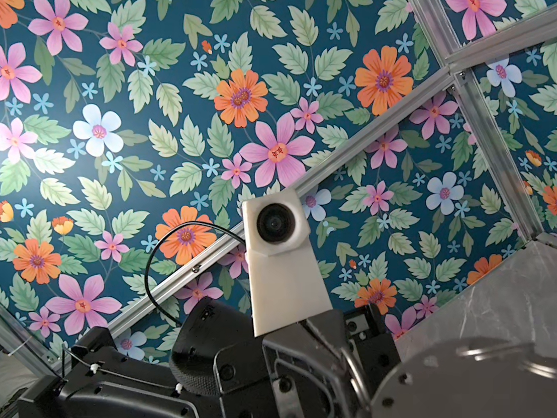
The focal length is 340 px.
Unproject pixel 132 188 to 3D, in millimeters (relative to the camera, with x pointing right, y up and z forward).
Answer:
(-284, 35, 728)

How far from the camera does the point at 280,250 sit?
201 millimetres

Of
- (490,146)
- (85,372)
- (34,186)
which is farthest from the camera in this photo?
(34,186)

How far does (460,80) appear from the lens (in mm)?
651

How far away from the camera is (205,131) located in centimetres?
70.5

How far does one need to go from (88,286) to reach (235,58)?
0.533 m

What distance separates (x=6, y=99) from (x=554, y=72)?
0.918 meters

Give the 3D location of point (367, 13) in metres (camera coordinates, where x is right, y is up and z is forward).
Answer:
(0.175, 0.348, 0.658)

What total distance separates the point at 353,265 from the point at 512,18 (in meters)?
0.504

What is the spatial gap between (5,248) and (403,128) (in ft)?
2.741

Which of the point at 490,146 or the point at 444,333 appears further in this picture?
the point at 490,146

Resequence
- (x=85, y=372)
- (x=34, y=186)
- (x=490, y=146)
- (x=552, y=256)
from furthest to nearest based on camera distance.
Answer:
(x=34, y=186) → (x=490, y=146) → (x=552, y=256) → (x=85, y=372)

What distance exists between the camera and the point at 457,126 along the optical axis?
69.5cm

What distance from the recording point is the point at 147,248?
748 mm

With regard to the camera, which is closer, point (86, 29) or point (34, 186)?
point (86, 29)

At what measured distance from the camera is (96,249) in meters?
0.750

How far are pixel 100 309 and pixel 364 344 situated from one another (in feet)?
2.391

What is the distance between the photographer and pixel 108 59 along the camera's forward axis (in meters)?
0.686

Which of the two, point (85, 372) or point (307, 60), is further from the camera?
point (307, 60)

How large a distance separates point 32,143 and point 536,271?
99.3 cm

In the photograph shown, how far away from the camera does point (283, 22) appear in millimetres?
665

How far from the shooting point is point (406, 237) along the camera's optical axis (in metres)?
0.741

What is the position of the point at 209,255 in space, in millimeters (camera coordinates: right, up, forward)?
(-136, -94, 726)
